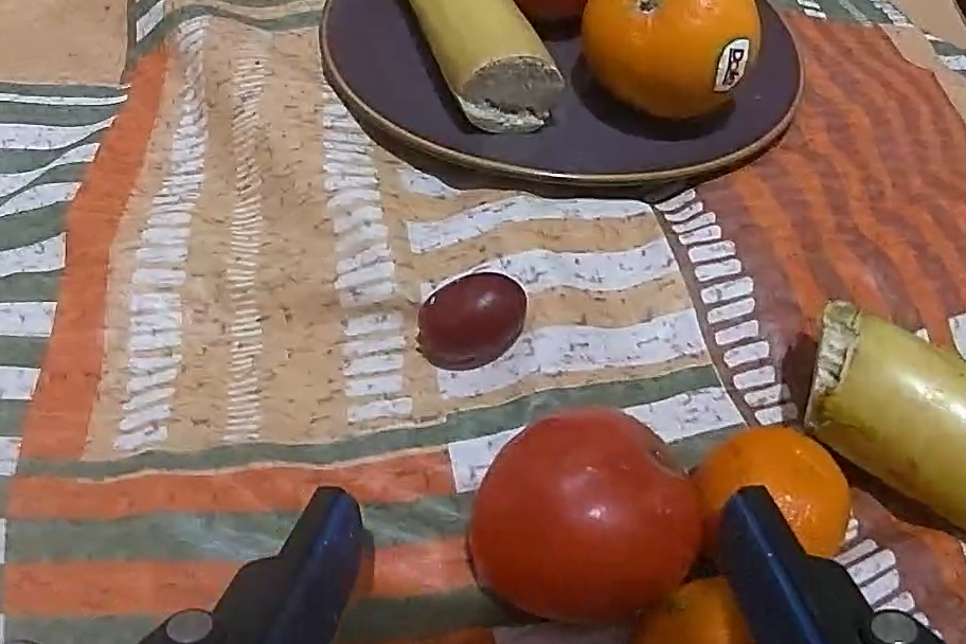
**Can you measure the dark grape near (x=468, y=312) to the table near (x=13, y=281)? Report lengths in cm. Number only.**
15.4

**How wide is the dark grape near (x=468, y=312), so I know how far to open the claw? Report lengths in cm. Number only.**
2.7

**In terms of depth, which comes first from the camera: the dark grape near (x=468, y=312) or the dark plate near (x=394, y=92)?**
dark grape

**what's the real distance the red tomato near (x=583, y=511) to the dark plate near (x=394, y=92)
Report lengths in cm. Number only.**
15.8

**Need the closer of the red tomato near (x=583, y=511) and the table near (x=13, y=281) to the camera.**
red tomato

